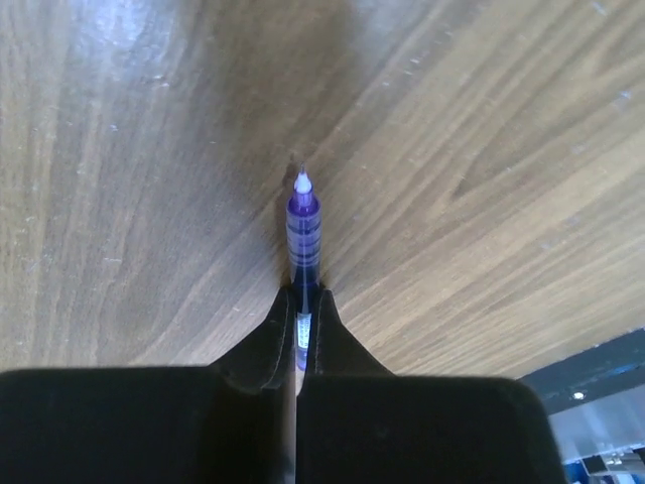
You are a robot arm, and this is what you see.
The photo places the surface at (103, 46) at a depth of 73 mm.
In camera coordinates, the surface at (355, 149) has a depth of 100 mm.
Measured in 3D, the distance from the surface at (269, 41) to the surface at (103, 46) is 31 mm.
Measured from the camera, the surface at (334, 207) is 115 mm away.
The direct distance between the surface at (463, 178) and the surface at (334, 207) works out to 38 mm.
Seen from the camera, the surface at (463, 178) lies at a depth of 112 mm.
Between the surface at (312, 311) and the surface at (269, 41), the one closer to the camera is the surface at (269, 41).
